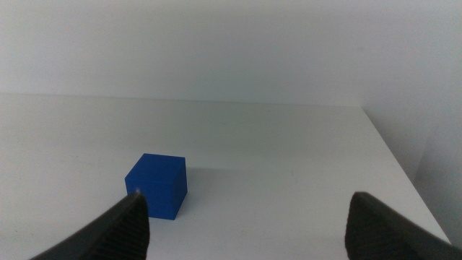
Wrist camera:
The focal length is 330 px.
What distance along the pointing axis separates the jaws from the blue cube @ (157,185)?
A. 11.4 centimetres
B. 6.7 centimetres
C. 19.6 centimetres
C
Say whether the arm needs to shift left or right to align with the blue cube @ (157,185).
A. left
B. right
A
